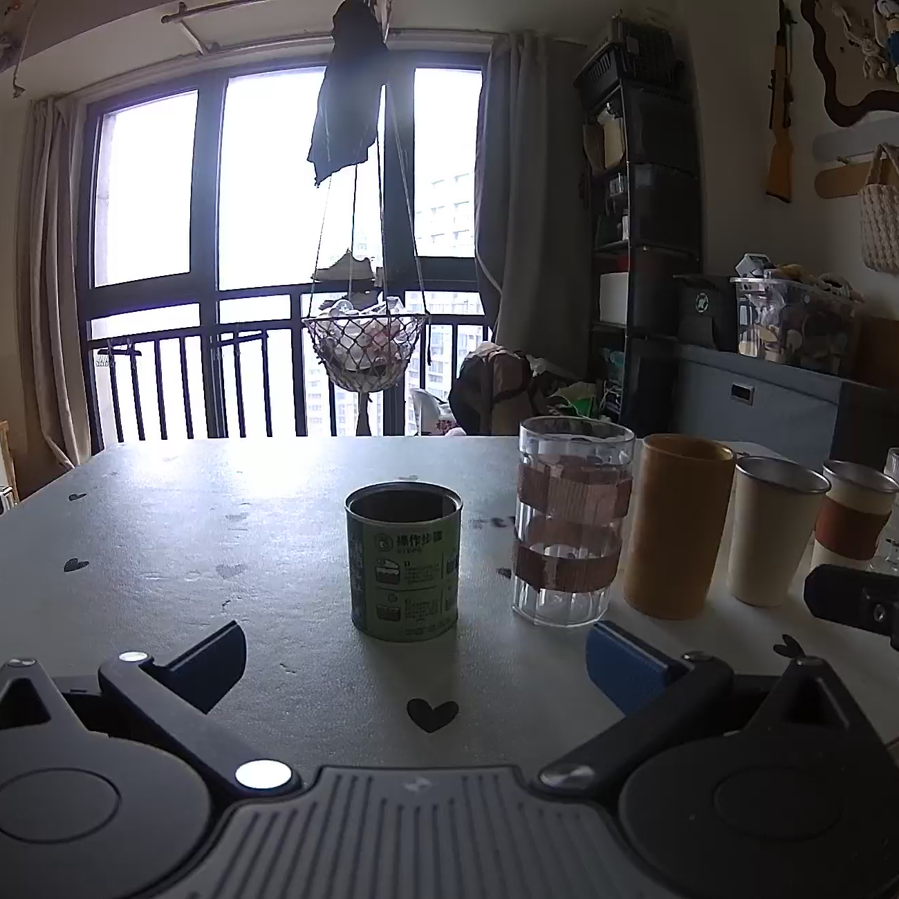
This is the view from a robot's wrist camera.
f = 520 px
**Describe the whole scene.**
A dark gripper with blue-tipped fingers reaches toward a pale table decorated with dark hearts, where a green can stands beside a row of cups and glasses. Behind the table are tall windows with curtains and a hanging net basket. On the right are a shelf of dark bins, a grey cabinet with a clear box of items on it, and a toy-like or real long gun hanging on the wall.

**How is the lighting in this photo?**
Strongly backlit, with overexposed windows and a dim room.

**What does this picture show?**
A gripper faces a table holding a green can and a row of cups and glasses, in a room with large windows.

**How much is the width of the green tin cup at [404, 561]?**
3 inches

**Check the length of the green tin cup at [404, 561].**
4 inches

